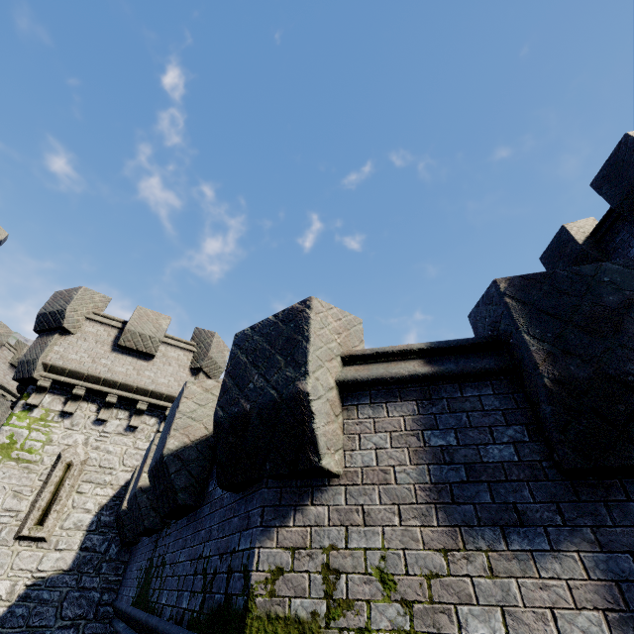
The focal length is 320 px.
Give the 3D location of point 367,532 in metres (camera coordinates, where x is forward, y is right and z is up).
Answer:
(2.54, 0.40, -1.73)

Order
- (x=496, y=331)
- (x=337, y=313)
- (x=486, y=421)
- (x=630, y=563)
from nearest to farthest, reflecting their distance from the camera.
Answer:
(x=630, y=563) → (x=486, y=421) → (x=496, y=331) → (x=337, y=313)

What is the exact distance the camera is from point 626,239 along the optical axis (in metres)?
8.15

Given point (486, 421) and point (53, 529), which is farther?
point (53, 529)

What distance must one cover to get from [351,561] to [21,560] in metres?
10.8

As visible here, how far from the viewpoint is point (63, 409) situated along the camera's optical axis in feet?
33.9

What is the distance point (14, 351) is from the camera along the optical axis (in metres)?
25.6

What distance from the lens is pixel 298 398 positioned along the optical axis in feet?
9.68

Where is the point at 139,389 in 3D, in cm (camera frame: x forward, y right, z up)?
(1157, -649, -266)

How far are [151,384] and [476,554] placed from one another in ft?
39.7

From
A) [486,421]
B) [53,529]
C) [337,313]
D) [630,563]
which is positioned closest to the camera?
[630,563]

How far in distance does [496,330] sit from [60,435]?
12.6 metres

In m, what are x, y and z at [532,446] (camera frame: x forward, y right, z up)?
(2.67, 1.82, -1.09)

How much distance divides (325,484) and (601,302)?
301 centimetres

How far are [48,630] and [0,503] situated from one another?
341cm

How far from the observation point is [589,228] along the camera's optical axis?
9516 mm

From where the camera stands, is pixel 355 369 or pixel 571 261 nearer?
pixel 355 369

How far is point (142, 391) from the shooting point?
11.6m

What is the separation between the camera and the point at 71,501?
30.8 ft

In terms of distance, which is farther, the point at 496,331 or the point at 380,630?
the point at 496,331

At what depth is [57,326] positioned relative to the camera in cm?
1113

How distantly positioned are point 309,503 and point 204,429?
9.87 feet

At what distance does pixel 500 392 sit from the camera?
3.02 metres
